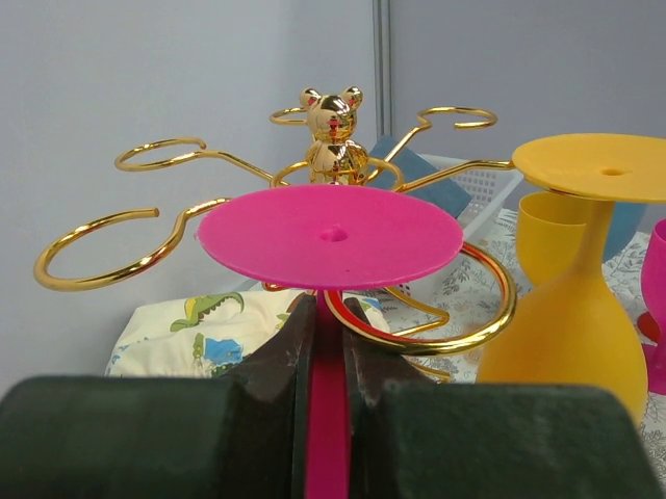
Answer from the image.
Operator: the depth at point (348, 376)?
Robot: around 7.8 centimeters
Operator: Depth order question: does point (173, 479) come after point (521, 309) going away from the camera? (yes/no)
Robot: no
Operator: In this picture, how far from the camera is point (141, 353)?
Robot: around 44.3 centimeters
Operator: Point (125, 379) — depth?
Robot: around 3.4 centimeters
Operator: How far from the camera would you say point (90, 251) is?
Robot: around 45.5 centimeters
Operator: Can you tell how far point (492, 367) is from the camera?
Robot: around 25.1 centimeters
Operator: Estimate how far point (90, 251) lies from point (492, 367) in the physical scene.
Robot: around 43.5 centimeters
